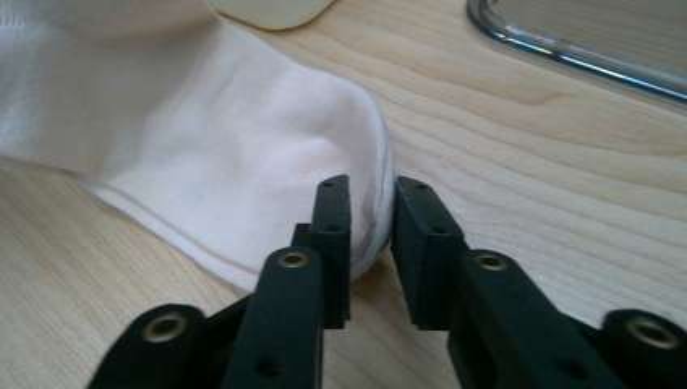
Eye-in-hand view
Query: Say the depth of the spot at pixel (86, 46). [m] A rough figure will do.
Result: 0.11m
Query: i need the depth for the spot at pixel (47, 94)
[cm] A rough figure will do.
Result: 10cm
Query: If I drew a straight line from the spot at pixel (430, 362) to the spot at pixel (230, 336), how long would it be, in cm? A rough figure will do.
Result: 6cm
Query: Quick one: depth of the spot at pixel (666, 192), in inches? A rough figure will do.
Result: 5in
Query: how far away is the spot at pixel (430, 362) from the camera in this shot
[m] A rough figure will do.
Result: 0.10m
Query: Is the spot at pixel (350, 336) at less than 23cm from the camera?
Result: yep
